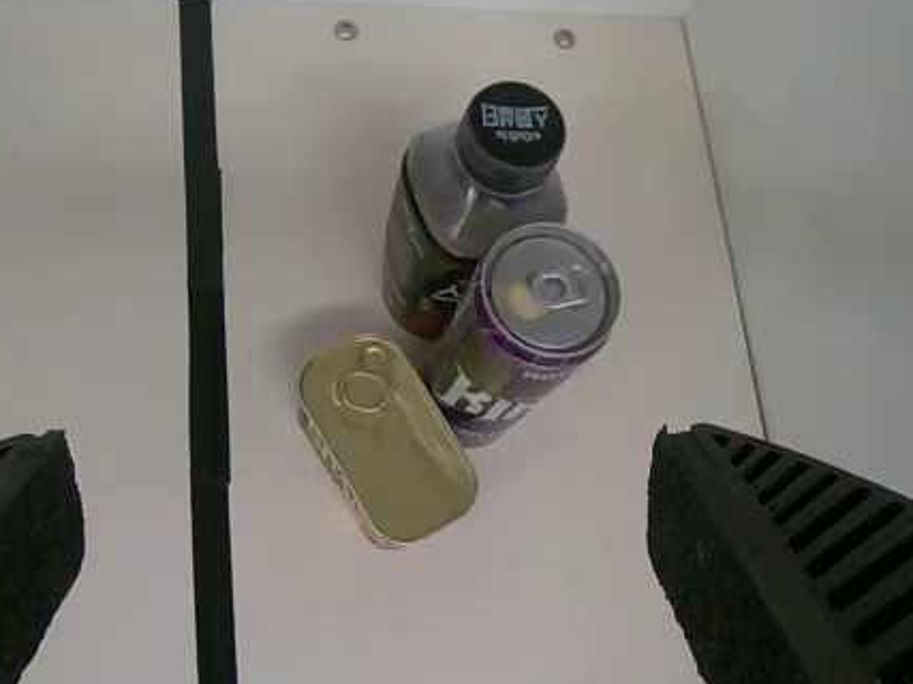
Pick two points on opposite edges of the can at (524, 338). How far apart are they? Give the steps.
Physical size ≈ 5.1 cm
Endpoints: (475, 283), (561, 380)
Size in the image = sqrt((561 - 475)^2 + (380 - 283)^2) = 130 px
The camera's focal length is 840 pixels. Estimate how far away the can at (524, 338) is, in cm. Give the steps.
Depth = focal length * physical size / size in the image = 840 * 5.1 / 130 = 33.0 cm
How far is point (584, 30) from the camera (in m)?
0.541
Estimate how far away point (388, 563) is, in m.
0.428
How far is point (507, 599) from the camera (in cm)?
43.4
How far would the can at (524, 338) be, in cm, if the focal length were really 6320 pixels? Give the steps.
Depth = focal length * physical size / size in the image = 6320 * 5.1 / 130 = 247.9 cm
